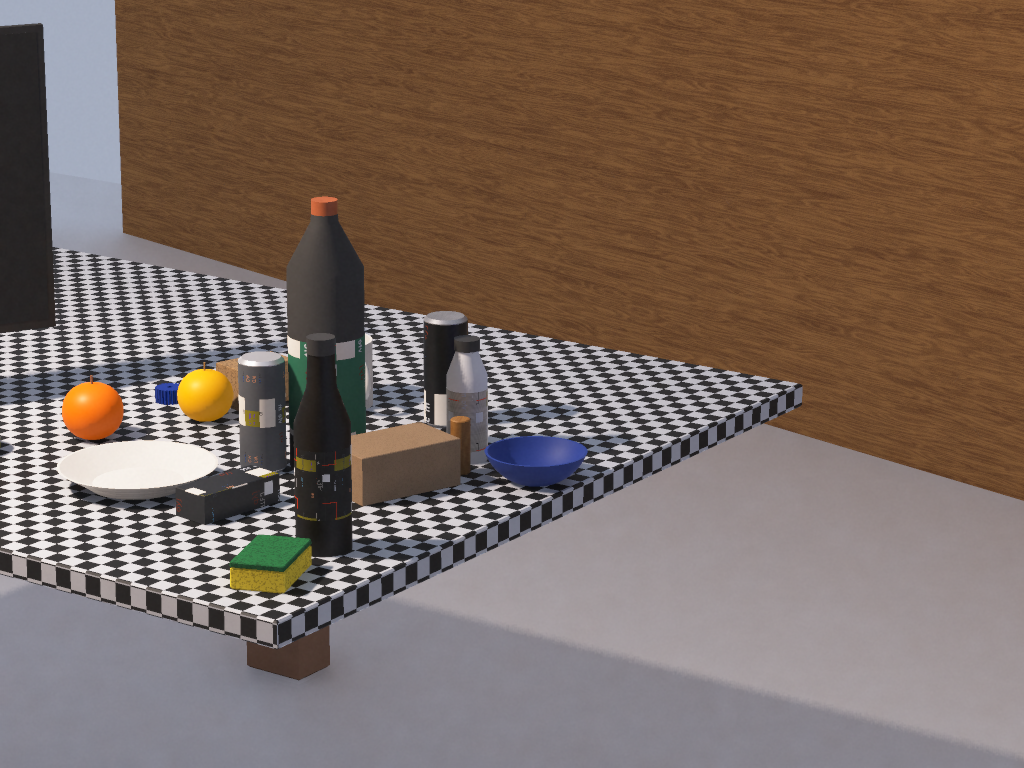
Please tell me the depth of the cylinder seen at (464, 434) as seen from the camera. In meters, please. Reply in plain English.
In camera coordinates, the cylinder seen at (464, 434) has a depth of 3.32 m.
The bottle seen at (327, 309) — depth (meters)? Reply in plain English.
The bottle seen at (327, 309) is at a depth of 3.28 m.
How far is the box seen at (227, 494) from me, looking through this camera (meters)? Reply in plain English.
The camera sees the box seen at (227, 494) at a depth of 3.18 m.
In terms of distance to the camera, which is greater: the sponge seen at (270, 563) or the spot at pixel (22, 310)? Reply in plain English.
Of the sponge seen at (270, 563) and the spot at pixel (22, 310), the one with the larger depth is the spot at pixel (22, 310).
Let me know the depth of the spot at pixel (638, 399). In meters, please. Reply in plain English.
From the lens, the spot at pixel (638, 399) is about 3.63 m away.
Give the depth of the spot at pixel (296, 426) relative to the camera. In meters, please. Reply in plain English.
The spot at pixel (296, 426) has a depth from the camera of 3.04 m.
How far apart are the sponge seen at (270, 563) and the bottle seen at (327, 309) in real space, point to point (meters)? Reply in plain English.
The estimated distance from the bottle seen at (327, 309) to the sponge seen at (270, 563) is 0.42 m.
